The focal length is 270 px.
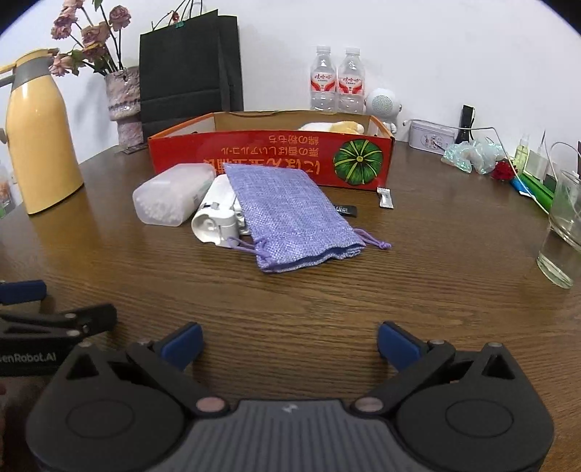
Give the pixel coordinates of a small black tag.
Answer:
(345,210)

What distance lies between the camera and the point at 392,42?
0.431m

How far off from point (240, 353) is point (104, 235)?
0.217m

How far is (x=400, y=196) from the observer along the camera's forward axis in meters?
0.305

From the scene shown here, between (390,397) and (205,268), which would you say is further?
(205,268)

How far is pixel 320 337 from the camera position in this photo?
0.500ft

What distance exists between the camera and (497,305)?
6.39 inches

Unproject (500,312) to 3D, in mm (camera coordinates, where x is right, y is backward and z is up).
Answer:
(161, -156, -39)

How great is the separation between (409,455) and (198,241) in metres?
0.224

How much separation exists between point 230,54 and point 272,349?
2.051ft

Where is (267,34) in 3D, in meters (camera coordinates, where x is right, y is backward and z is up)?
(-0.048, -0.475, 0.534)

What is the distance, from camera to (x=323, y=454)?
41 mm

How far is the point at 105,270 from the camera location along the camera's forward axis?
0.657 ft

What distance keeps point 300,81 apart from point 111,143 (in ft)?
2.144

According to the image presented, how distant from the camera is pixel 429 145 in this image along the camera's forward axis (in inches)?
19.78

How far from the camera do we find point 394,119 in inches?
20.17

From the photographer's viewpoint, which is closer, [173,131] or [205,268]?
[205,268]
